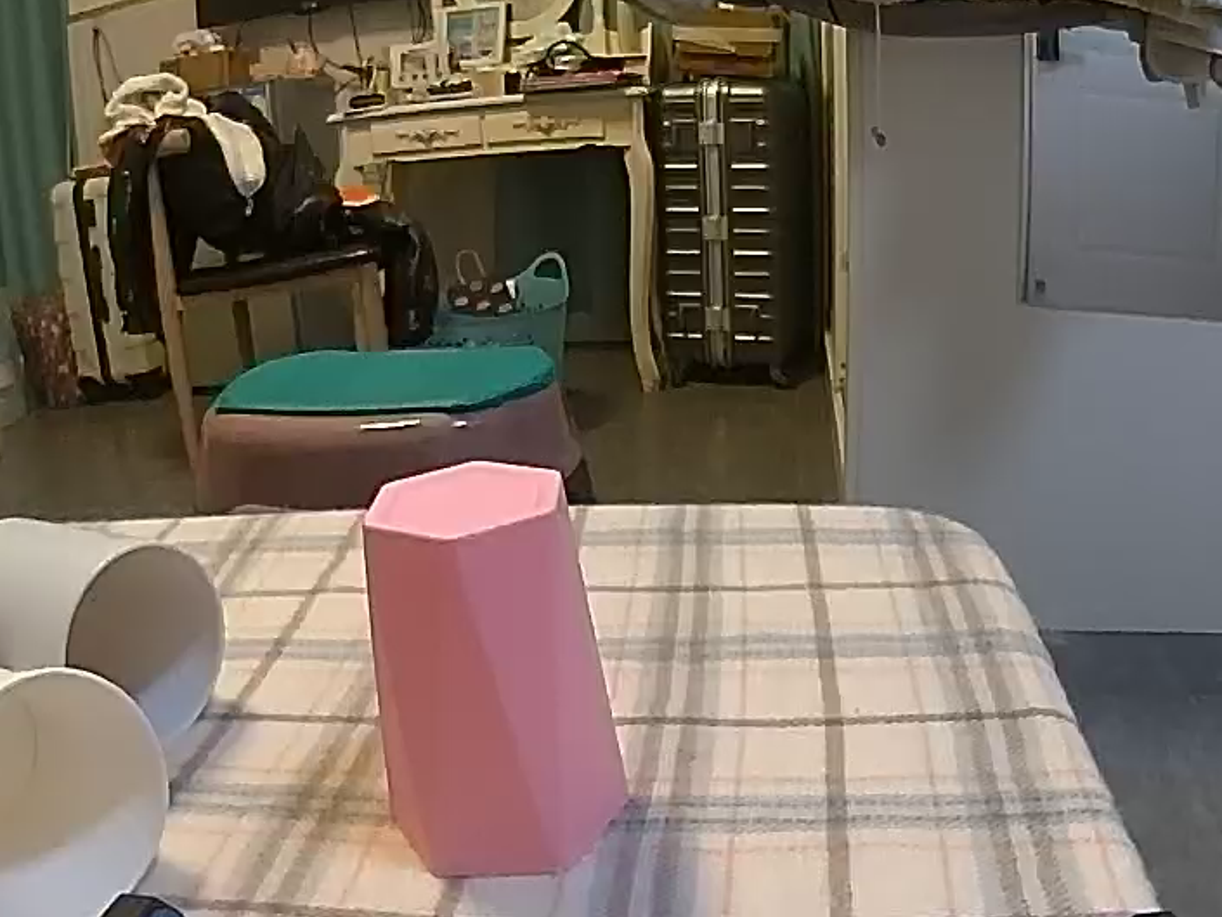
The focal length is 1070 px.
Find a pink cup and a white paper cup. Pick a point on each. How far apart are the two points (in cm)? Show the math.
Pink cup: pixel (501, 754), depth ≈ 26.6 cm
White paper cup: pixel (40, 779), depth ≈ 24.9 cm
Difference across the image ≈ 12.5 cm
Depth difference = 26.6 - 24.9 = 1.7 cm
Straight-line distance = √(difference across the image² + depth difference²) = √(12.5² + 1.7²) = 12.6 cm
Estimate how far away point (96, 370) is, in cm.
273.9
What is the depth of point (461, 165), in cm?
249.4
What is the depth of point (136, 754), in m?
0.272
